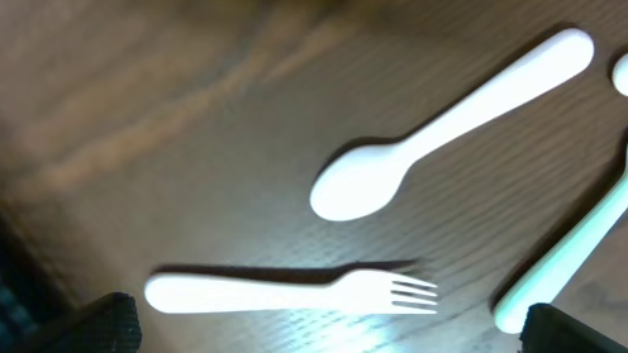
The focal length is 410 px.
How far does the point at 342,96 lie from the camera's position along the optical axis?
0.697ft

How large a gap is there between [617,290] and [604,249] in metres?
0.025

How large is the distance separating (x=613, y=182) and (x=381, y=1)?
15.4 centimetres

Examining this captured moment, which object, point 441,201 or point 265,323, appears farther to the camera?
point 265,323

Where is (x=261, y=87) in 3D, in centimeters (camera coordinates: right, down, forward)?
(-2.7, -4.6, 21.5)

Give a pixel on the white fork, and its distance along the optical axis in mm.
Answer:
[294,292], 232 mm

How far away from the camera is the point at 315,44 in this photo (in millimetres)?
209

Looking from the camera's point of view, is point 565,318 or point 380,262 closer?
point 565,318

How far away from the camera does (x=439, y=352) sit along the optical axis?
0.233 metres

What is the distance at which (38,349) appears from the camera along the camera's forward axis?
72mm

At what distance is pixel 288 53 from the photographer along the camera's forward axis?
0.692 feet

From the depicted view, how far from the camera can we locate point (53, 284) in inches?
9.56

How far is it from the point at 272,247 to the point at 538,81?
163 mm

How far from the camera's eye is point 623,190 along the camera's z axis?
20.6 centimetres

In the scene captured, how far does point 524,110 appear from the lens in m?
0.207

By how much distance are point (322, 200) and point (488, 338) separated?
0.409ft

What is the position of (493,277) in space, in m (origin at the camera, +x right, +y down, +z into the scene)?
(0.099, 0.056, 0.223)
